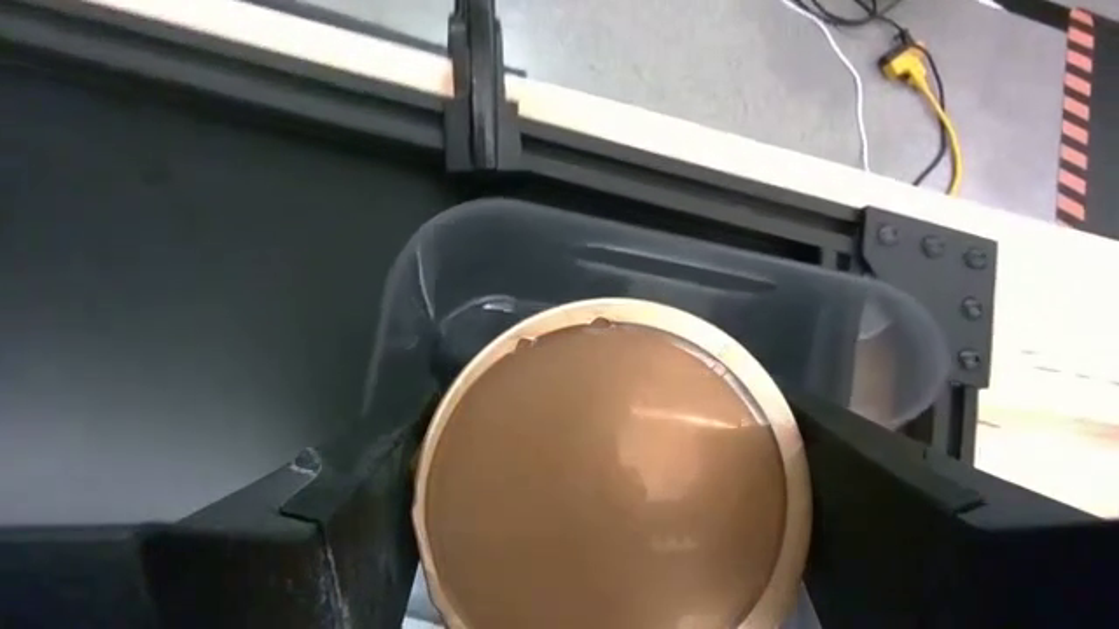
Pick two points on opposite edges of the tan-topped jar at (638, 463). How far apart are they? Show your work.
Physical size ≈ 5.8 cm
Edges: (418, 463), (806, 463)
Size in pixels = 806 - 418 = 388 px
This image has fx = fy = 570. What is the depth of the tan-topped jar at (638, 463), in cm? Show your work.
Depth = focal length · physical size / size in pixels = 570 · 5.8 / 388 = 8.5 cm
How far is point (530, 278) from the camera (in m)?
0.131
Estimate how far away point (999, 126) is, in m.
1.337
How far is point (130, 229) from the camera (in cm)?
18.8
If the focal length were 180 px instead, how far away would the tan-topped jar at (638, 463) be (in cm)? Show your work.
Depth = focal length · physical size / size in pixels = 180 · 5.8 / 388 = 2.7 cm
